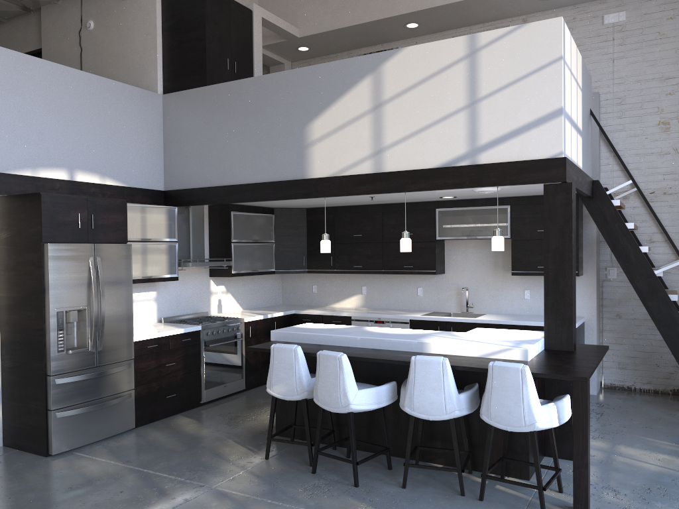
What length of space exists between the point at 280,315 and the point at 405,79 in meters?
3.58

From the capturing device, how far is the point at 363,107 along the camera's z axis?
549 centimetres

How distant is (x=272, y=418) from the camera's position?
474 cm

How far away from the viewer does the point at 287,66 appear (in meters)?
9.01

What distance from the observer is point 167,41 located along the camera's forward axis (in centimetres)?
676

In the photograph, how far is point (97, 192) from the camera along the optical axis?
5.97 metres

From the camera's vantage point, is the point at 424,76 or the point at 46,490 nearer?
the point at 46,490

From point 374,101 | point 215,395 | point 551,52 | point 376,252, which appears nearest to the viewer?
point 551,52

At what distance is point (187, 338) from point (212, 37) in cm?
334

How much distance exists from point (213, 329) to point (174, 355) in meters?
0.62

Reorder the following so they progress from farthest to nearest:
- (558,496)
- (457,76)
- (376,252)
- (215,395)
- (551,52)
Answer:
1. (376,252)
2. (215,395)
3. (457,76)
4. (551,52)
5. (558,496)

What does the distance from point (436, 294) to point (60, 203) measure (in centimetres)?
458

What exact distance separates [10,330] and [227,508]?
8.64ft

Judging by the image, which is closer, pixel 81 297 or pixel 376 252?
pixel 81 297

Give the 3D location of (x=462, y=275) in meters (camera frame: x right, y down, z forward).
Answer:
(1.56, 0.15, 7.45)

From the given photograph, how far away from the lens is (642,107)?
6754mm

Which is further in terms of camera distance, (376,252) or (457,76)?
(376,252)

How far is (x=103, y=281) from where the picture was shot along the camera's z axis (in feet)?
17.2

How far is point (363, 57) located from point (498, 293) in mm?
3366

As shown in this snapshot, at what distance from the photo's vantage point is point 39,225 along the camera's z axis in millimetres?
4828

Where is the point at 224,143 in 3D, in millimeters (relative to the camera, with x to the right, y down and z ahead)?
(-1236, -1291, 6318)

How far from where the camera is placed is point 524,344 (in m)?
4.43

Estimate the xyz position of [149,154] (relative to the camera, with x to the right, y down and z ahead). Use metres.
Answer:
(-2.13, -1.23, 6.59)
